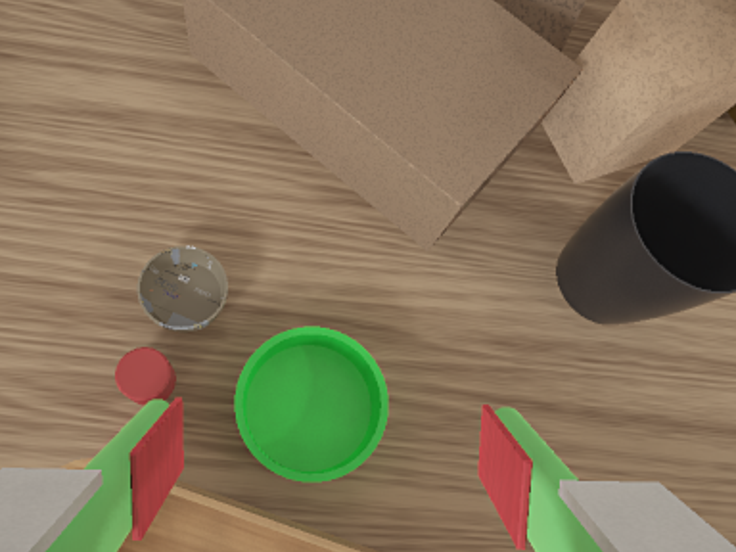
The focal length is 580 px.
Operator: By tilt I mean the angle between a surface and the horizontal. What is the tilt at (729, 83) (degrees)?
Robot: 90
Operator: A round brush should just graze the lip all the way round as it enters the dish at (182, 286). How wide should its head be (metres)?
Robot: 0.047
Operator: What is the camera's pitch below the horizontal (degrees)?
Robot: 67
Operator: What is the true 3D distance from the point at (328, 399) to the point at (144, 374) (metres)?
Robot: 0.103
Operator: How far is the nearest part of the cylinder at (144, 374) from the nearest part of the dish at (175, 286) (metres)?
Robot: 0.014
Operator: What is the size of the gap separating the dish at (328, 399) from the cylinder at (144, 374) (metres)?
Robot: 0.035
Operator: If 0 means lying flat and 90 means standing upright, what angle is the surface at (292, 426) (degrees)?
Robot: 0
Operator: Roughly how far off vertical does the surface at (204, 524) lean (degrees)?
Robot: 90
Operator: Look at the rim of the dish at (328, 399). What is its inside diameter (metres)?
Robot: 0.075
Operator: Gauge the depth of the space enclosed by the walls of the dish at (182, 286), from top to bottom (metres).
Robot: 0.015
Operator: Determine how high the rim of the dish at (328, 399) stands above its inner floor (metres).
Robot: 0.021
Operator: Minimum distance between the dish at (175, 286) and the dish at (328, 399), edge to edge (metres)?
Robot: 0.031
